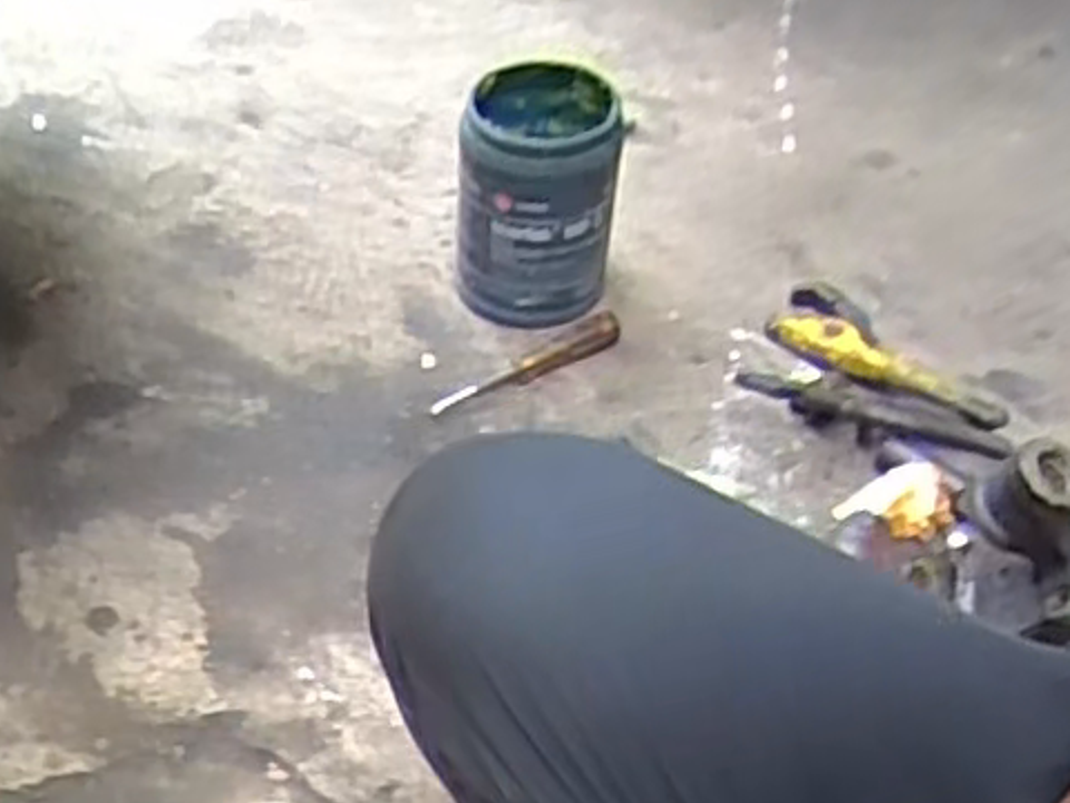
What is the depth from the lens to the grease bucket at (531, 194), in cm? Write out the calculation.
Opposite edges: (551, 59), (517, 329)
Physical size across the view ≈ 23.7 cm
Size in pixels = sqrt((551 - 517)^2 + (329 - 59)^2) = 272 px
Focal length ≈ 1330 px
Distance = focal length * physical size / size in pixels = 1330 * 23.7 / 272 = 115.9 cm
